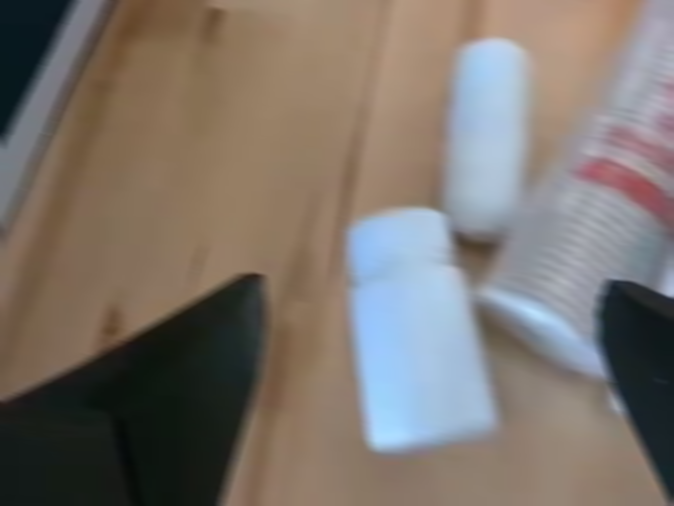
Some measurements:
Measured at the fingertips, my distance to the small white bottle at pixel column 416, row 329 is 73 mm.
